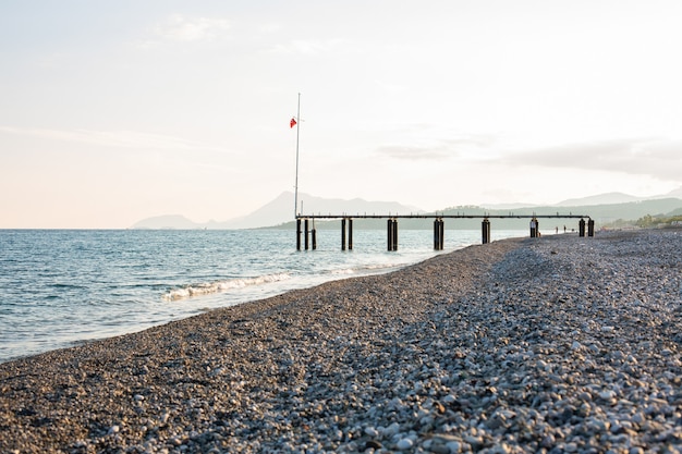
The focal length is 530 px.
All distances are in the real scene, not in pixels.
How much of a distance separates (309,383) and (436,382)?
238 centimetres

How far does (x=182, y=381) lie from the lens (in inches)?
367

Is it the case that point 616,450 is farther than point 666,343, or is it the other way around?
point 666,343

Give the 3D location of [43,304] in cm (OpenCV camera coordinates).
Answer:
(-1340, 348, 2366)

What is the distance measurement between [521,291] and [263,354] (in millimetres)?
8395

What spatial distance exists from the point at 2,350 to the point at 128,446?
9.95 metres

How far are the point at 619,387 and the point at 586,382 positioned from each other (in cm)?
36

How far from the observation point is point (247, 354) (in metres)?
10.9

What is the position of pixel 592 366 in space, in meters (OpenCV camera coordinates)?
(3.38, 1.88, 7.08)

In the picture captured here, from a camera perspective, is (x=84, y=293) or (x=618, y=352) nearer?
(x=618, y=352)

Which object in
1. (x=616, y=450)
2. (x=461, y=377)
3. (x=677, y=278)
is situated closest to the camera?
(x=616, y=450)

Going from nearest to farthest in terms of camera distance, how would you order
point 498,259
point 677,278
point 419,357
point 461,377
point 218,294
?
point 461,377 → point 419,357 → point 677,278 → point 218,294 → point 498,259

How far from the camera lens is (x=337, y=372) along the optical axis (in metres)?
9.12

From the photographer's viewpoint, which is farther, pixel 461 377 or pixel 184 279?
pixel 184 279

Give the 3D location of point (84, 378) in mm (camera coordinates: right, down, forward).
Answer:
(-4847, 2861, 9938)

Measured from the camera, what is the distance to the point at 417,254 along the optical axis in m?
57.7

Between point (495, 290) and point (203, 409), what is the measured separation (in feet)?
39.0

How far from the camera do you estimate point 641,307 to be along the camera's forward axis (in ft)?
37.5

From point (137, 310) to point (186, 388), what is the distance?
13570mm

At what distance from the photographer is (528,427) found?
17.7ft

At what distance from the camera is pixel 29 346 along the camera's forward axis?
1482cm

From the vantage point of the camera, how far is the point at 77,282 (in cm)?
3269

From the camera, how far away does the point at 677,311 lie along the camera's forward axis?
427 inches
